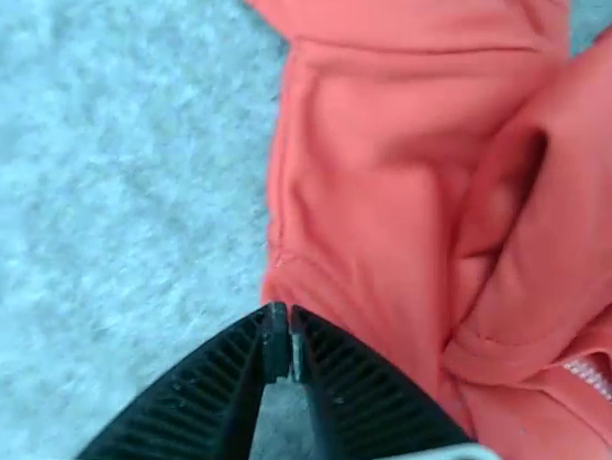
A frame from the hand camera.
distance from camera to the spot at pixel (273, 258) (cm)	15.1
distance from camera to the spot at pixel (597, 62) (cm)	11.7
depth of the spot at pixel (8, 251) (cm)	14.2
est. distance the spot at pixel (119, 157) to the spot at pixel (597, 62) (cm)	12.5
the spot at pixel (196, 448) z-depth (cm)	8.3
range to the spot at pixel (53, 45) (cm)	13.4
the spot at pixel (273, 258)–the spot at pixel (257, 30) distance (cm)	6.6
